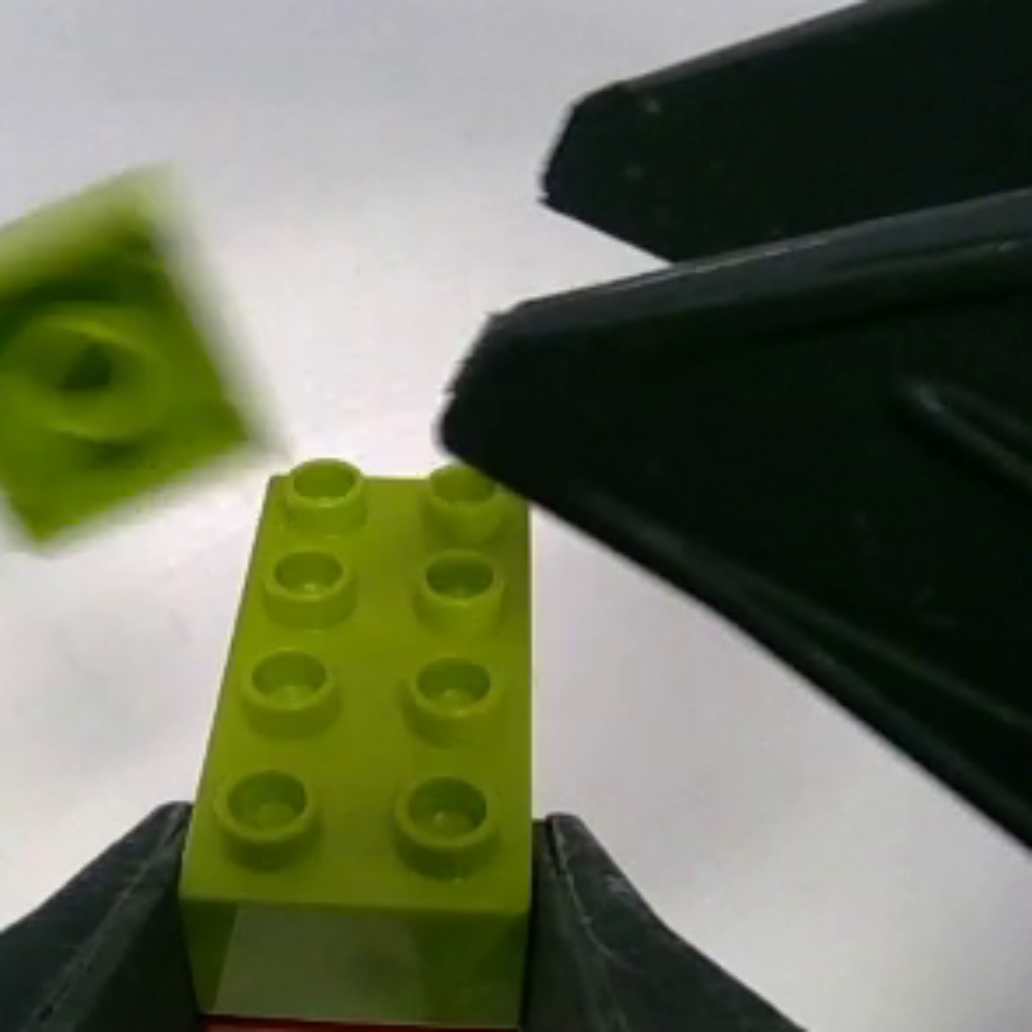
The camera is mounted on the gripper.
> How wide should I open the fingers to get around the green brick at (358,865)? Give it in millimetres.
31 mm
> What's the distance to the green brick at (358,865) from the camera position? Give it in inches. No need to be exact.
5 in
